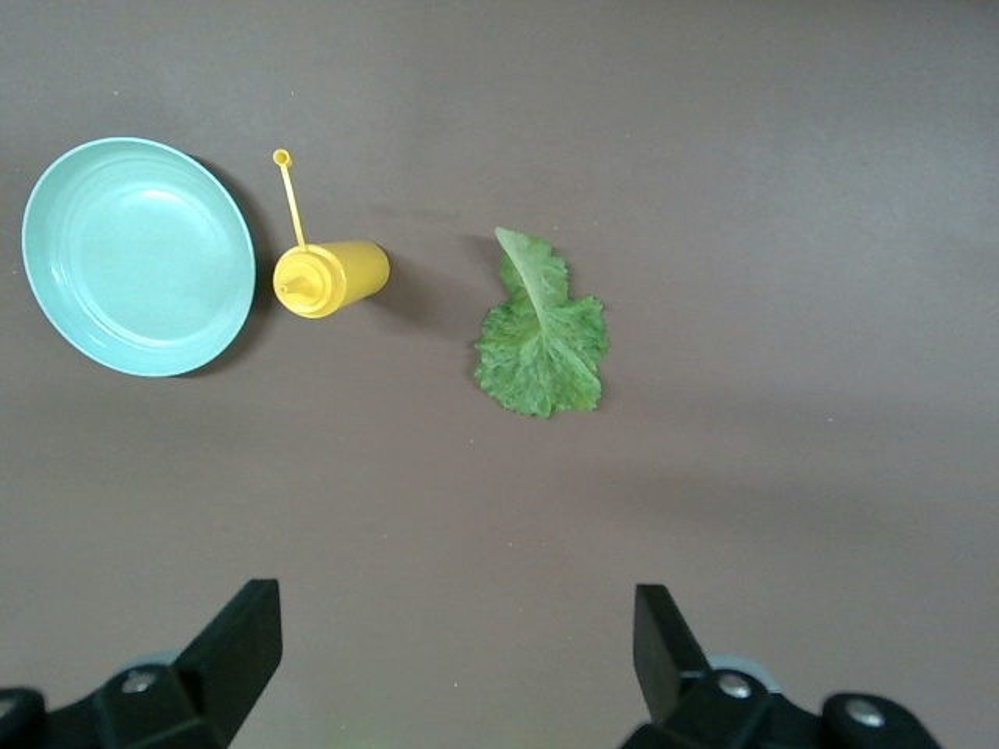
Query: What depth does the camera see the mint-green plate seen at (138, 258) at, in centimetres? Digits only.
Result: 52.4
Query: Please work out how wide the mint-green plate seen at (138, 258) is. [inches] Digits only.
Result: 7.9
